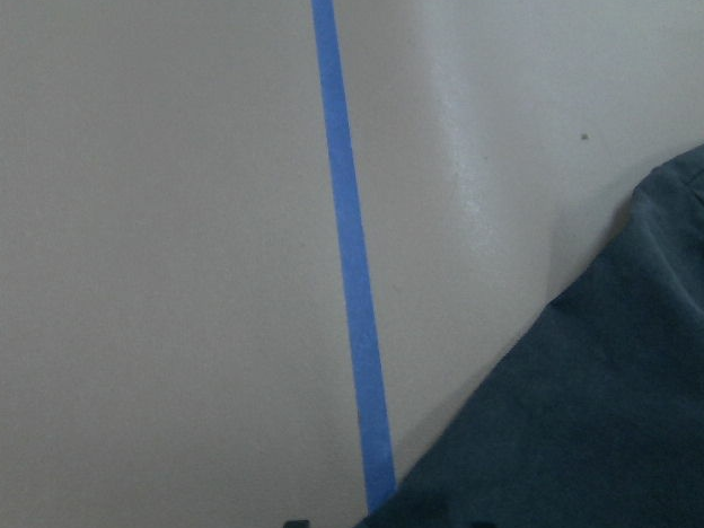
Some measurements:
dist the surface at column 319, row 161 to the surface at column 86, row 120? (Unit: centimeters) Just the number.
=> 8.9
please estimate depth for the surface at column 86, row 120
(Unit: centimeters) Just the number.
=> 19.8
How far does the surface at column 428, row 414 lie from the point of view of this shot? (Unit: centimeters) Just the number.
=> 17.7
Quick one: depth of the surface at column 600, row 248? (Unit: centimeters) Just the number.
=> 22.6
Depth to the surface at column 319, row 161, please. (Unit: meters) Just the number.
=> 0.212
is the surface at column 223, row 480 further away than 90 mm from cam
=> yes
